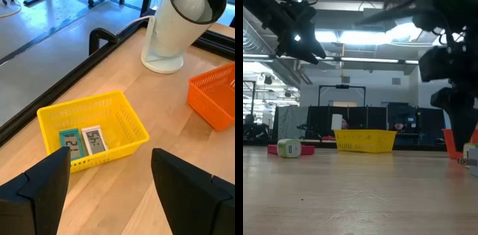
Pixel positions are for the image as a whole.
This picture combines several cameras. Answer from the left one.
What is the Euclidean distance from the gripper fingertips to the yellow bin seen at x=117, y=130?
roughly 28.7 cm

